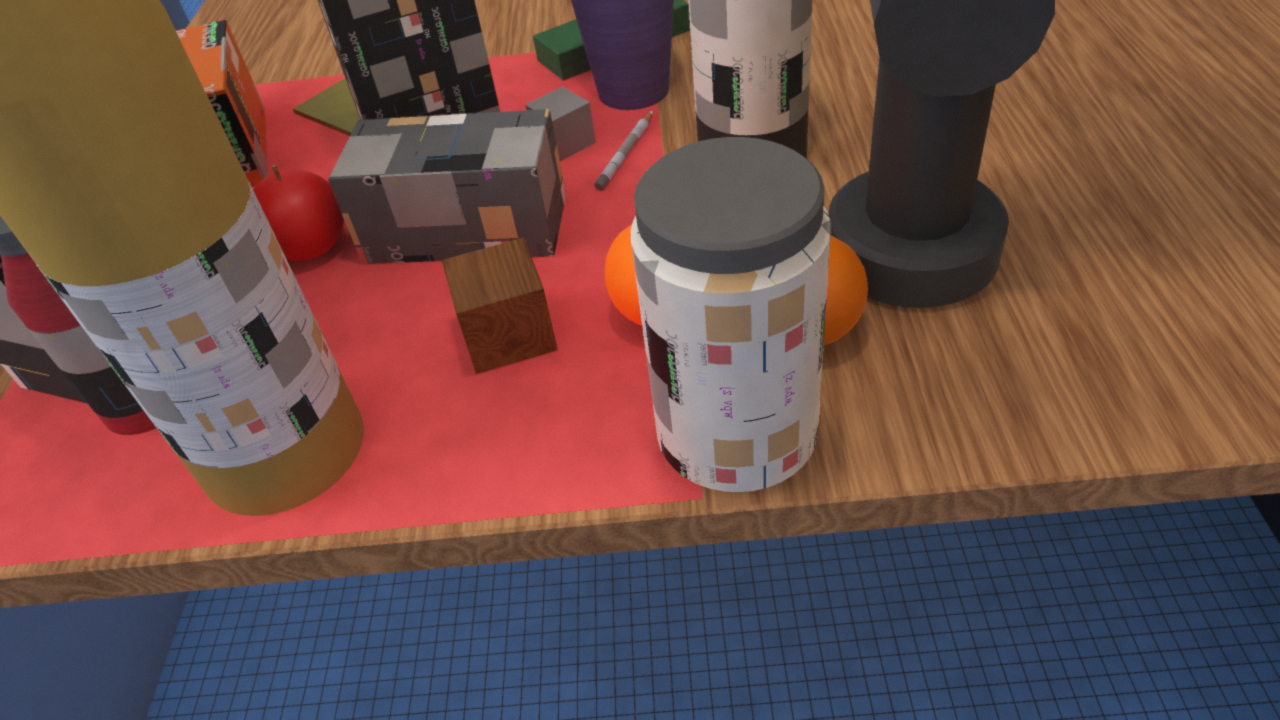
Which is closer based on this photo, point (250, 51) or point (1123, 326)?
point (1123, 326)

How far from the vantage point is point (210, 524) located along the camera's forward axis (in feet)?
1.521

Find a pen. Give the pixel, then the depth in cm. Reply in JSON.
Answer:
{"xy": [622, 153], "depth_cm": 65.1}

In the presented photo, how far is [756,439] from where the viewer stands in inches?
16.17

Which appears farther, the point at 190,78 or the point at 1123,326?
the point at 1123,326

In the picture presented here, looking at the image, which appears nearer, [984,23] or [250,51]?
[984,23]

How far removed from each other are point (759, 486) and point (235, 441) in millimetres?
246

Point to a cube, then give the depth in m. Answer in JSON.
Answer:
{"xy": [568, 120], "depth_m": 0.649}

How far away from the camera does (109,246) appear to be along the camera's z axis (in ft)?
1.123

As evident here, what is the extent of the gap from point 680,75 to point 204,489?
1.553 ft

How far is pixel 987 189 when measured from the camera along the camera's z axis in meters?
0.536

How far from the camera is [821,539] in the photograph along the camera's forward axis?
1162mm

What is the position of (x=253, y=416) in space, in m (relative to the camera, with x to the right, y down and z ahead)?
(-0.177, 0.026, 0.419)

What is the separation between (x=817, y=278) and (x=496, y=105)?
37.6 centimetres

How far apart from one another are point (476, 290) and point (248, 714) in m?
0.823

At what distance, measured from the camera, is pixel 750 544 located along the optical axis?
1167 millimetres

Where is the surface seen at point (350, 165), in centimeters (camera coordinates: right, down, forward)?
(-17.8, -11.9, 56.1)

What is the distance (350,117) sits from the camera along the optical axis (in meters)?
0.730

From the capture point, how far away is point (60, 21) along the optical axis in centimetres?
30.1
